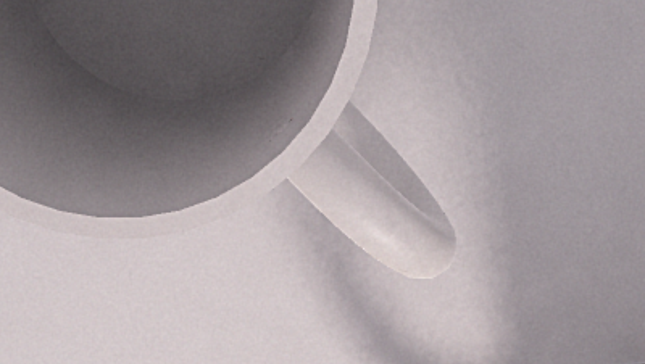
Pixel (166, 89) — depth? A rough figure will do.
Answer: 215mm.
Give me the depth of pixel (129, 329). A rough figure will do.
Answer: 234mm.
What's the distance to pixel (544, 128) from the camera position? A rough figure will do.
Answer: 225mm.
